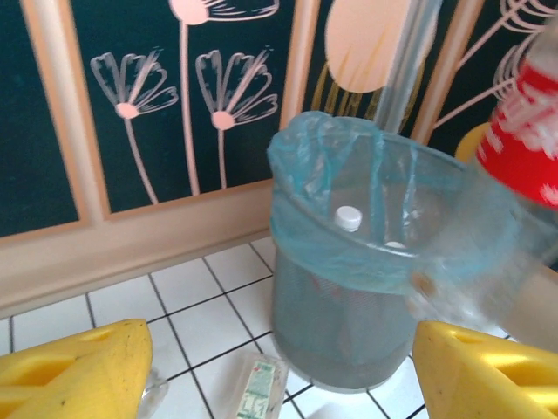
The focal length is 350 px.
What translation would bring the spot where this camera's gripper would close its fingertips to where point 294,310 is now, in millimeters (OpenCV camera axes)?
(19, 87, 329)

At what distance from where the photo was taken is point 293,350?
464 mm

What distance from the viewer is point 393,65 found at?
2.291 ft

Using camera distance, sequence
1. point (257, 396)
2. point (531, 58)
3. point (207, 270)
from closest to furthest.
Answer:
point (531, 58) → point (257, 396) → point (207, 270)

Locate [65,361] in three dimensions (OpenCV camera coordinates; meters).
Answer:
(-0.044, 0.031, 0.070)

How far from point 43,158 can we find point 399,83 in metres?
0.647

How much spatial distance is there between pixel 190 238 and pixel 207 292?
12.7cm

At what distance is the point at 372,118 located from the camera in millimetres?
761

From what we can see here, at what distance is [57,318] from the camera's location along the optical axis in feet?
1.672

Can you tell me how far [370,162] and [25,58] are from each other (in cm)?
44.2

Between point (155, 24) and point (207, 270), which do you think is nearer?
point (155, 24)

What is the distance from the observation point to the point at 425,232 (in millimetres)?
455

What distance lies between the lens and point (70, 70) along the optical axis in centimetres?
41.3

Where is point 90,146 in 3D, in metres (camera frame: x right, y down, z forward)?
(-0.259, -0.090, 0.474)

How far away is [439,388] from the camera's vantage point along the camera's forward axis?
80 mm

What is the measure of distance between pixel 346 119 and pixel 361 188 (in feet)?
0.333

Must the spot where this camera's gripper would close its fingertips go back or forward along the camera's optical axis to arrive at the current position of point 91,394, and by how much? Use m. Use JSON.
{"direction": "back", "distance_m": 0.028}

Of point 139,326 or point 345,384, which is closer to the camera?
point 139,326

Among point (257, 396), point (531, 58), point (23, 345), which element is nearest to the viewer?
point (531, 58)

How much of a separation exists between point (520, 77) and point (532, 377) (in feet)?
0.423

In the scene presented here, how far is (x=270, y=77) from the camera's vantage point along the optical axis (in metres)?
0.567

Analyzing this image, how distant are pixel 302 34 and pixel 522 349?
0.575 metres

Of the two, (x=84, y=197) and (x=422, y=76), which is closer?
(x=84, y=197)

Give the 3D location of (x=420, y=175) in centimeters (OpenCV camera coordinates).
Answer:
(19.9, -4.9, 47.7)

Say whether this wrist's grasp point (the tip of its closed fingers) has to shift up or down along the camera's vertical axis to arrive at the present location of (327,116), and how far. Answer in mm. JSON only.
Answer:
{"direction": "up", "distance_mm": 162}

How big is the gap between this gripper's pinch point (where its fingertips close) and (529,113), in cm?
13.4

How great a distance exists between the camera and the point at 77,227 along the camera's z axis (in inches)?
20.75
